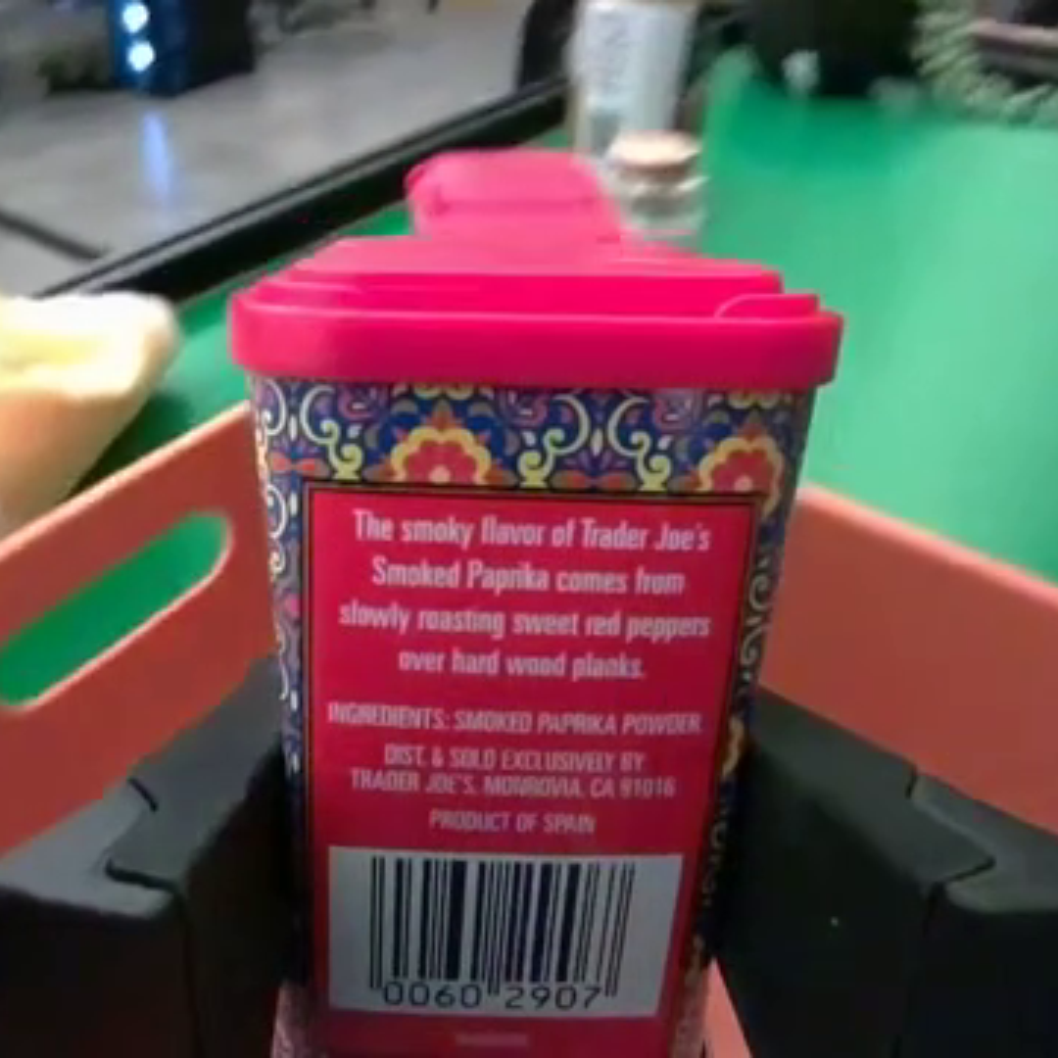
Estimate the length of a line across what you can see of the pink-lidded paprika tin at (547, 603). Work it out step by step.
Real span ≈ 3.9 cm
Opposite edges: (274, 603), (771, 603)
Span in the image = 771 − 274 = 497 px
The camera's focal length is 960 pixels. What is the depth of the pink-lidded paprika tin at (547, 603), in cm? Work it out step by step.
Distance from the camera = focal length × real span ÷ span in the image = 960 × 3.9 ÷ 497 = 7.5 cm
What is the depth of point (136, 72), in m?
3.732
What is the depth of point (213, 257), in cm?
37.1
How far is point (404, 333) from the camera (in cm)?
6.5
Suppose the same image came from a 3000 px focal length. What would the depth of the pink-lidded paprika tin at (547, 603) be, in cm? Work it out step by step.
Distance from the camera = focal length × real span ÷ span in the image = 3000 × 3.9 ÷ 497 = 23.5 cm
